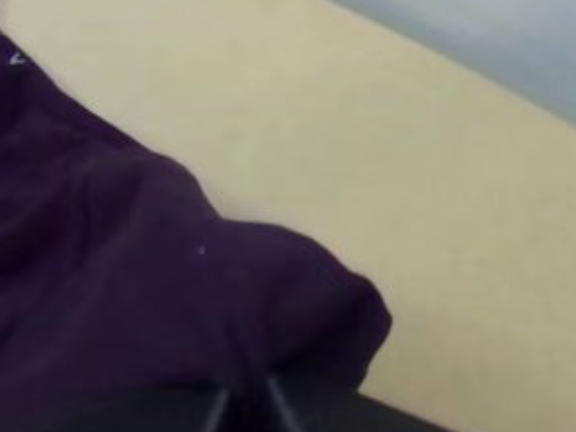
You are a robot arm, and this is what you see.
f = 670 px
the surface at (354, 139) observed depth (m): 0.428
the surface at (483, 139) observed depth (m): 0.440
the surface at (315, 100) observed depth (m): 0.443
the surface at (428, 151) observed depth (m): 0.430
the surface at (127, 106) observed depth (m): 0.424
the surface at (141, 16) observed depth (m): 0.473
